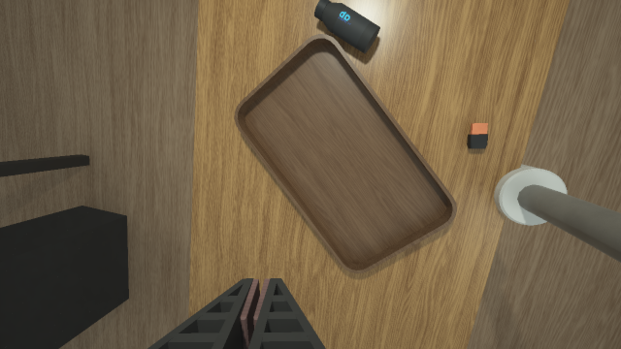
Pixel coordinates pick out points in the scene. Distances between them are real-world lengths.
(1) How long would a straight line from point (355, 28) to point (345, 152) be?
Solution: 19.3 cm
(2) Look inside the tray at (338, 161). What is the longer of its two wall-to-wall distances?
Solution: 36.1 cm
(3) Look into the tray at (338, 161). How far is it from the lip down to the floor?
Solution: 2.9 cm
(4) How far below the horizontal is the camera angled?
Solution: 74 deg
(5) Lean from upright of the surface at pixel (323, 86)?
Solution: 90 deg
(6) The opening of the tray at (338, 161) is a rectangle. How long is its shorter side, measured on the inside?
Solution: 20.9 cm
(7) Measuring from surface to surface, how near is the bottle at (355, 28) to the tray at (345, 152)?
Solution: 0.8 cm
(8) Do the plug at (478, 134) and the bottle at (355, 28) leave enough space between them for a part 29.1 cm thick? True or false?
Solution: false
